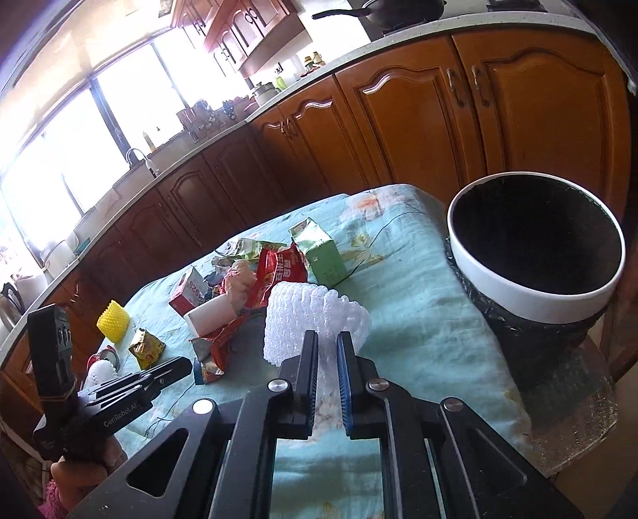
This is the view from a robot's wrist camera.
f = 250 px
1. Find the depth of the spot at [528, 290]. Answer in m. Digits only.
0.124
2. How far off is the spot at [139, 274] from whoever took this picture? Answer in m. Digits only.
1.233
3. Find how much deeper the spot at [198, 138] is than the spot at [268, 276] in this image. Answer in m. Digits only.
1.197
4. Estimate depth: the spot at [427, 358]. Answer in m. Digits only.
0.156
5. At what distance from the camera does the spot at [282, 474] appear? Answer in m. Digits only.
0.123
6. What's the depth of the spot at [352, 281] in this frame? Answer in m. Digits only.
0.251
